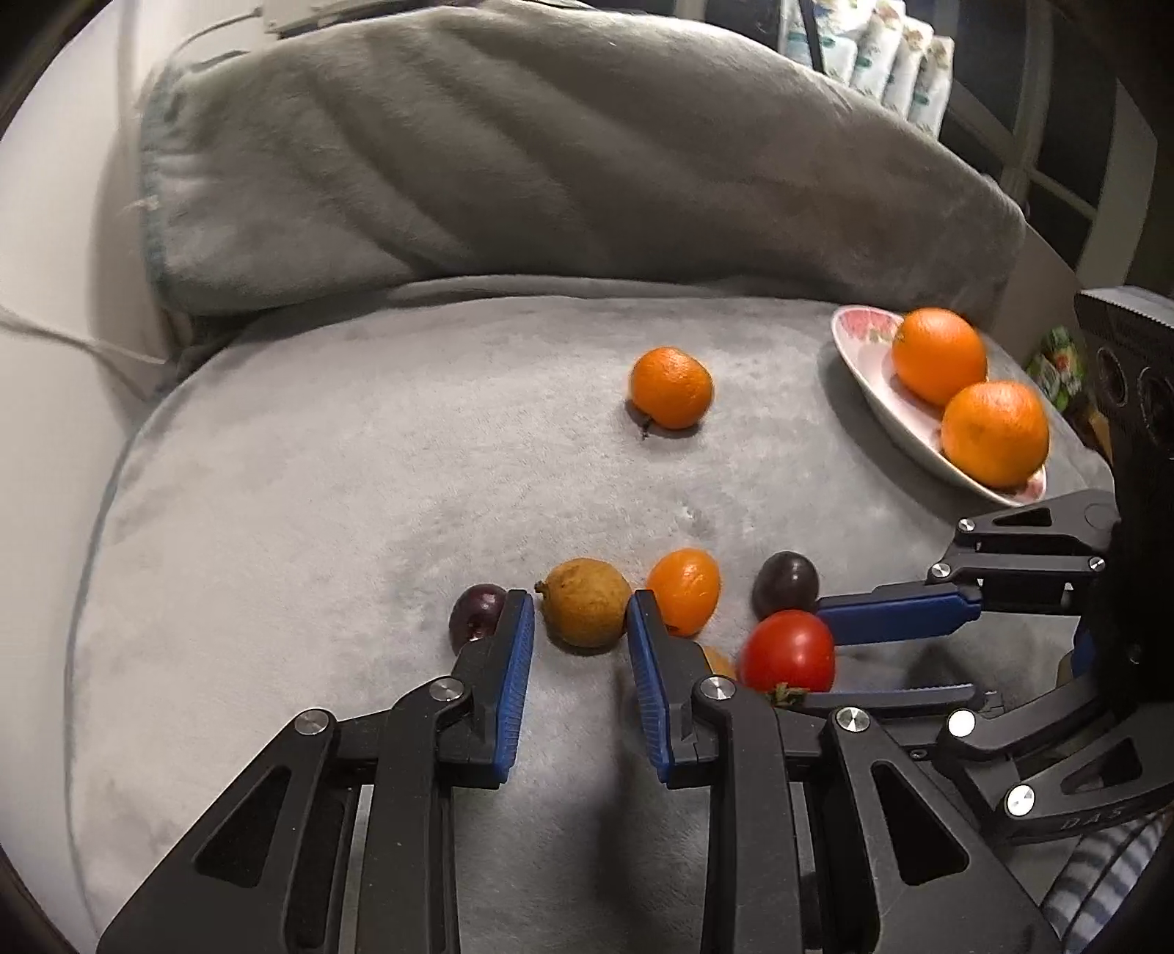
The small orange fruit at (670, 385) appears at a camera distance of 17.8 cm.
The physical width of the small orange fruit at (670, 385) comes out to 3.6 cm.
From where the picture was taken, the grey cushion at (307, 505) is about 15.3 cm away.
In this image, the depth of the flowered white plate is roughly 24.8 cm.
